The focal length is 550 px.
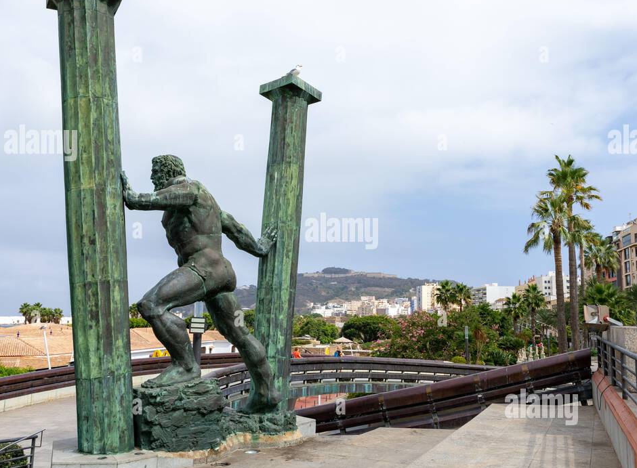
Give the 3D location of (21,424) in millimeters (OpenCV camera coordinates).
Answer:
(-6297, 4064, 11773)

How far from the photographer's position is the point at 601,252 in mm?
33615

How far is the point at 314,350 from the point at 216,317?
55084 mm

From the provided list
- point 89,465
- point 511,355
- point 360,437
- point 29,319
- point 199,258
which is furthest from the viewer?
point 29,319

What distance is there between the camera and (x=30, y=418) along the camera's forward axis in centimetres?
1256

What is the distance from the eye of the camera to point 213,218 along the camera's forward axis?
6442 millimetres

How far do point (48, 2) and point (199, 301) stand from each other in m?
3.53

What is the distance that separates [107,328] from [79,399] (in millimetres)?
779

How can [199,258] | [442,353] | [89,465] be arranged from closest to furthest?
[89,465] < [199,258] < [442,353]

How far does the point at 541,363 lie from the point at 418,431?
2.78 meters

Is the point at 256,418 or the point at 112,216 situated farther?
the point at 256,418

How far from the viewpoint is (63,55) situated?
5791 mm

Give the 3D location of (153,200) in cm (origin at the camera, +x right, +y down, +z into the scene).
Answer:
(-173, -34, 591)

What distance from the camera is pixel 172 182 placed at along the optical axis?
6225 millimetres

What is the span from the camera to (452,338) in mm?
28583

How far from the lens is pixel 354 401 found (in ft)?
31.3

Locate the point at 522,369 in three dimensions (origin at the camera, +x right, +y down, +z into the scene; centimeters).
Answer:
(365, 242, 958)

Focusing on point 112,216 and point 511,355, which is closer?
point 112,216

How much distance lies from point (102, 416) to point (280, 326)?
275 centimetres

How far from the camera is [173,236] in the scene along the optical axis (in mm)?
6360

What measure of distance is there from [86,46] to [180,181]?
1600 mm

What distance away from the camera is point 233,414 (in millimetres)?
7045
